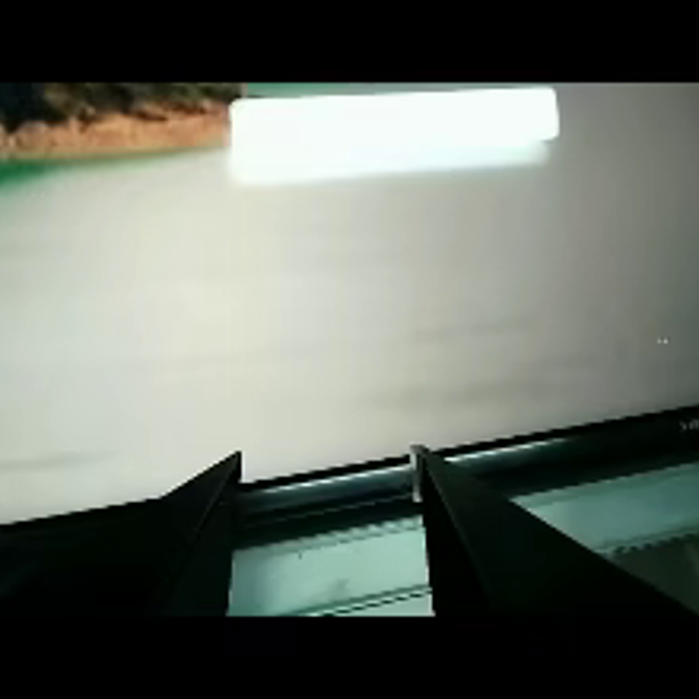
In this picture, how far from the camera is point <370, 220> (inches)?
16.6 inches

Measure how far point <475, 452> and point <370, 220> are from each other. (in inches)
5.6 inches

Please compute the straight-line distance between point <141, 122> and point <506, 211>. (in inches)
8.2 inches

